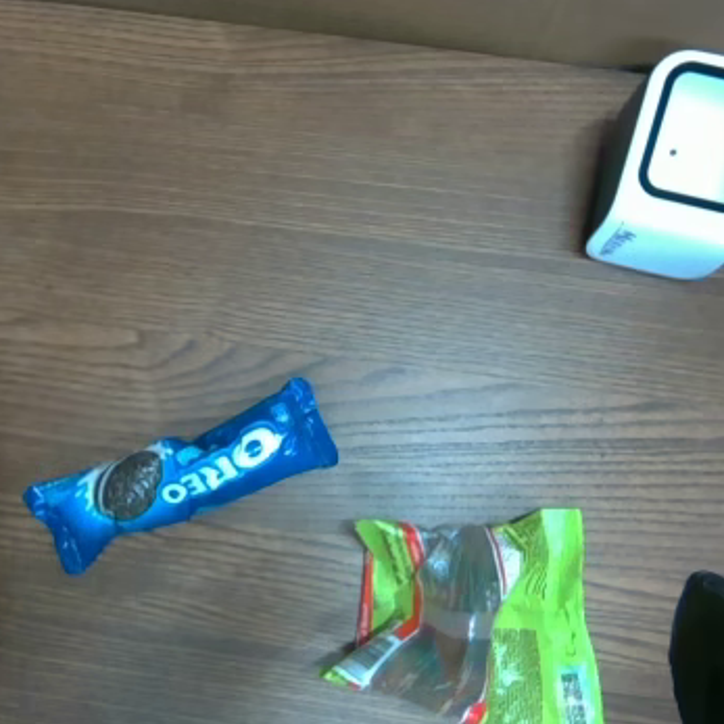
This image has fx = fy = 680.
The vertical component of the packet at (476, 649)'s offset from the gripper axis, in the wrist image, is 242 millimeters down.
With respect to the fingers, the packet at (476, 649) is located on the right.
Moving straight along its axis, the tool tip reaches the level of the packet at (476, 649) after 207 millimeters.
